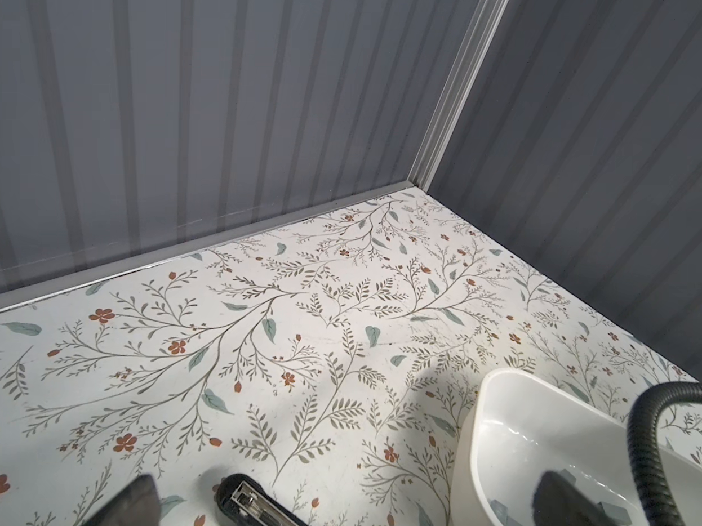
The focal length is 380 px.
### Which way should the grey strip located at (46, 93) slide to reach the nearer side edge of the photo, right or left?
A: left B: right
A

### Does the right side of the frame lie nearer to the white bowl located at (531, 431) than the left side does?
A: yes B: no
A

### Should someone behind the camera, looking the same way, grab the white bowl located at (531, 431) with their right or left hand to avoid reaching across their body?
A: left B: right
B

